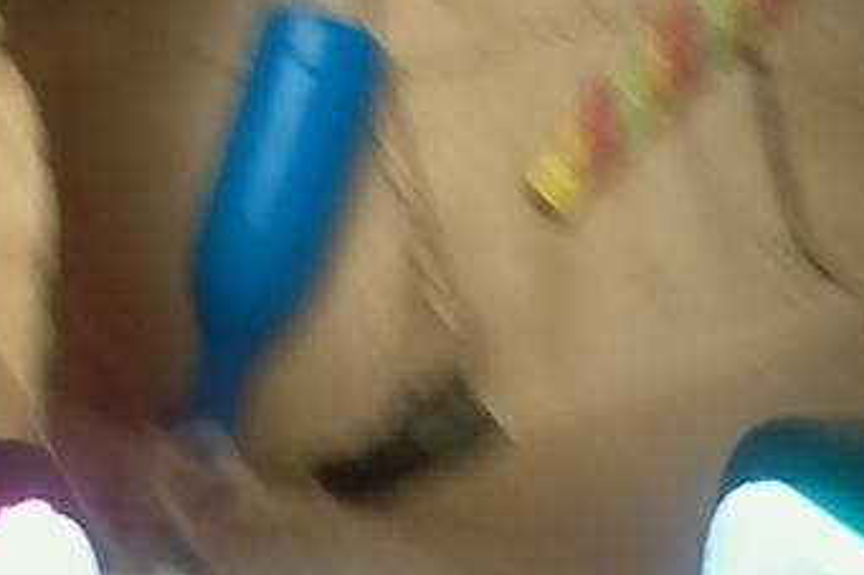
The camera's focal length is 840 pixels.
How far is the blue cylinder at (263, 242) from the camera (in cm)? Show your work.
True size ≈ 11.6 cm
Opposite edges: (208, 422), (334, 18)
Size in pixels = √((334 − 208)² + (422 − 18)²) = 423 px
Depth = focal length × true size ÷ size in pixels = 840 × 11.6 ÷ 423 = 23.0 cm
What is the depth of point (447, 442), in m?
0.228
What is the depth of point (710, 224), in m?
0.237
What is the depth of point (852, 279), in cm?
23.1
